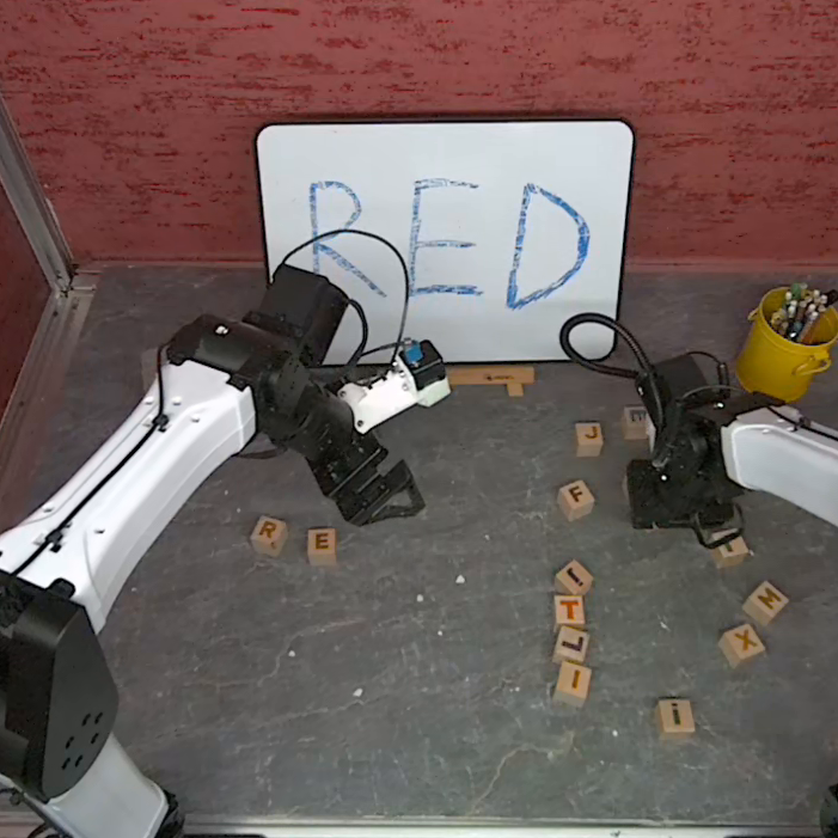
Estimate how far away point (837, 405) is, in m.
1.097
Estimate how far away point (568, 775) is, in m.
0.817
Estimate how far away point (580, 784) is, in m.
0.810
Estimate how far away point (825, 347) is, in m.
1.012
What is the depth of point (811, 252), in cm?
125.3
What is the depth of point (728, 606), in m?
0.924
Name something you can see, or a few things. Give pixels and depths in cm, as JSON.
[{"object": "wooden block letter R", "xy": [268, 536], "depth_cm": 94.1}, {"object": "wooden block small i", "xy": [676, 716], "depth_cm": 82.3}, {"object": "wooden block letter X", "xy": [738, 646], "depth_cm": 87.0}, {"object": "wooden block letter M", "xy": [766, 600], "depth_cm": 89.8}, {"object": "yellow pencil cup", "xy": [791, 334], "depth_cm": 99.6}, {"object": "wooden block letter F", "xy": [577, 501], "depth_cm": 96.7}]
